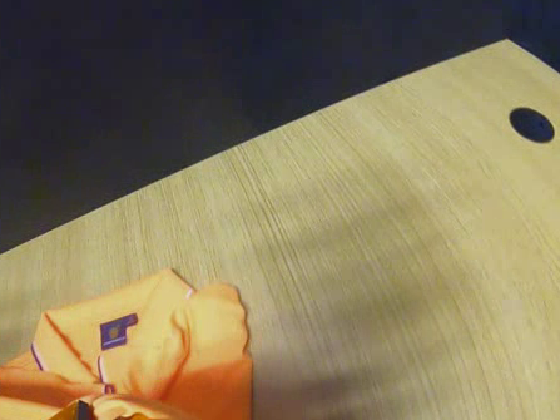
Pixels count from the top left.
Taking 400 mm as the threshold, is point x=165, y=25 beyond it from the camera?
no
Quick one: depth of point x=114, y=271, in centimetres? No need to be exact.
It's roughly 36 cm from the lens.
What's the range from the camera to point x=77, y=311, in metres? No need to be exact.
Depth: 0.33 m.
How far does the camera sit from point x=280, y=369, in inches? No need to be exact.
About 10 in from the camera.
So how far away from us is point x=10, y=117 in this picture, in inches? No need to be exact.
About 12 in from the camera.
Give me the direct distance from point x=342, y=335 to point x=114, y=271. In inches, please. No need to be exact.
Straight line: 9 in.
